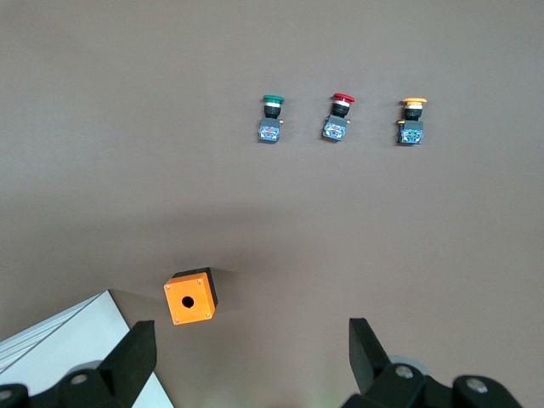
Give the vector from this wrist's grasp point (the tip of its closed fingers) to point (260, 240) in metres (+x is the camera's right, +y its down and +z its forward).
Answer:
(-0.015, 0.008, 0.465)

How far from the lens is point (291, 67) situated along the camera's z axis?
0.579 metres

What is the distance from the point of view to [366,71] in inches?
22.73

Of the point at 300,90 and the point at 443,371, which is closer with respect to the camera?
the point at 300,90

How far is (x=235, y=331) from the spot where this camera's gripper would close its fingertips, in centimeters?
53.5

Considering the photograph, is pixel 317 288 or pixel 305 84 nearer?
pixel 305 84

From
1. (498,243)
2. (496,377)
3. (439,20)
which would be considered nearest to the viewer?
(439,20)

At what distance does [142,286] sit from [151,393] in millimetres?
209

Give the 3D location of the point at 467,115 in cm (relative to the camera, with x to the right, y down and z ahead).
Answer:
(34.7, -16.1, 58.4)

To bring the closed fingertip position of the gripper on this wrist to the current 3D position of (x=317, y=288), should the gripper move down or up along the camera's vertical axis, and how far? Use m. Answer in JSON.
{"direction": "down", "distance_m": 0.102}

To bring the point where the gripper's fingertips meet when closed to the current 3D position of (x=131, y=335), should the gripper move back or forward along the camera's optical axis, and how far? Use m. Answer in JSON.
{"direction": "back", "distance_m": 0.026}

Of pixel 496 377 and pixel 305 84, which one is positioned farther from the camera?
pixel 496 377

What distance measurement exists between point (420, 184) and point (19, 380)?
66.6 cm

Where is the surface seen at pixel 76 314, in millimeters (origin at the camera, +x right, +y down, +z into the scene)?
(-327, 181, 541)

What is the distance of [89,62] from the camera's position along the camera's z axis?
0.587m

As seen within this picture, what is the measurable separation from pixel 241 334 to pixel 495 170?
57.3cm

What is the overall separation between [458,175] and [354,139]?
20.3 cm

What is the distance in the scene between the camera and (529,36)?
1.842 feet

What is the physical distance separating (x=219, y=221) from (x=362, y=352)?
519 mm

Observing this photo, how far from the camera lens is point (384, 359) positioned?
0.375 ft

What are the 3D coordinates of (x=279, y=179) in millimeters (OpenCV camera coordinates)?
(10, -47, 610)

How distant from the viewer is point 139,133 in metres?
0.604

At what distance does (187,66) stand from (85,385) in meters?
0.579

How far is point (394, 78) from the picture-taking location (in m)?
0.578

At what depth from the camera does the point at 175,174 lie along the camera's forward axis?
61.4cm

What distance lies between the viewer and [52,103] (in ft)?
1.967

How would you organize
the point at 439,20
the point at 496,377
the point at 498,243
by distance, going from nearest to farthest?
the point at 439,20
the point at 498,243
the point at 496,377
